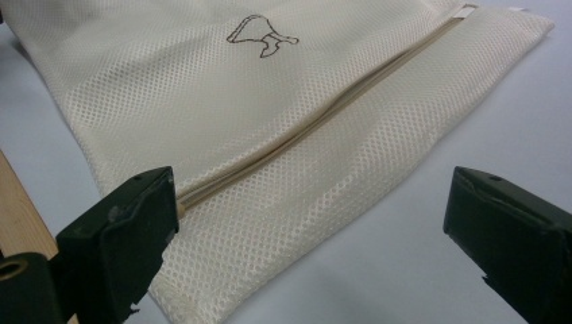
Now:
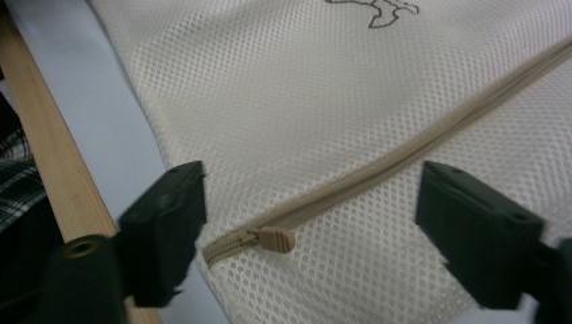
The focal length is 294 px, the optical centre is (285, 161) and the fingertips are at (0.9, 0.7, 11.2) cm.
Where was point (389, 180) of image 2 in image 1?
[269, 164]
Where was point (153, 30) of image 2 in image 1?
[83, 76]
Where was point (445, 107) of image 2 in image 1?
[313, 107]
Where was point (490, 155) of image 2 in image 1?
[341, 136]
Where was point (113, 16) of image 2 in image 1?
[50, 69]
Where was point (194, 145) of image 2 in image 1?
[118, 159]
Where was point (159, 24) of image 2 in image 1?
[88, 72]
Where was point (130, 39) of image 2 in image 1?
[63, 85]
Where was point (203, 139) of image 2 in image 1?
[125, 155]
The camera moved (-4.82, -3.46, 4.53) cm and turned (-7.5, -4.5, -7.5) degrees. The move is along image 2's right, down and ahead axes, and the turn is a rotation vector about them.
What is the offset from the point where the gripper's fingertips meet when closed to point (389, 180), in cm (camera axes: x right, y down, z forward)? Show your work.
Same point in image 1: (269, 164)
Lens distortion: small
With the camera's turn undone = (269, 164) rotated by (7.5, 4.5, 7.5) degrees = (294, 125)
Shift in x = 294 - 389 = -95 px
Pixels from centre = 294 - 285 = 9 px
Depth = (focal length * move right - pixels from centre * move ahead) / shift = (294 * (-4.82) - 9 * 4.53) / (-95) = (-1417.08 - 40.77) / (-95) = -1457.85 / (-95) = 15.3 cm
Right of the camera = (x - centre x) * depth / focal length = (389 - 285) * 15.3 / 294 = 5.4 cm
Down from the camera = (y - centre y) * depth / focal length = (180 - 161) * 15.3 / 294 = 1.0 cm
From the fingertips = (right, down, depth) - fingertips = (5.4, 1.0, 15.3) - (0.9, 0.7, 11.2) = (4.5, 0.3, 4.1) cm
If I closed now, would that point be between the fingertips? no
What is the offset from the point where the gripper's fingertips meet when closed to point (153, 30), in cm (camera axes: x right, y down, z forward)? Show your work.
Same point in image 1: (83, 76)
Lens distortion: small
With the camera's turn undone = (83, 76) rotated by (7.5, 4.5, 7.5) degrees = (121, 13)
Shift in x = 121 - 153 = -32 px
Pixels from centre = 121 - 285 = -164 px
Depth = (focal length * move right - pixels from centre * move ahead) / shift = (294 * (-4.82) - (-164) * 4.53) / (-32) = (-1417.08 - (-742.92)) / (-32) = -674.16 / (-32) = 21.1 cm
Right of the camera = (x - centre x) * depth / focal length = (153 - 285) * 21.1 / 294 = -9.5 cm
Down from the camera = (y - centre y) * depth / focal length = (30 - 161) * 21.1 / 294 = -9.4 cm
From the fingertips = (right, down, depth) - fingertips = (-9.5, -9.4, 21.1) - (0.9, 0.7, 11.2) = (-10.4, -10.1, 9.9) cm
If I closed now, would that point be between the fingertips? no
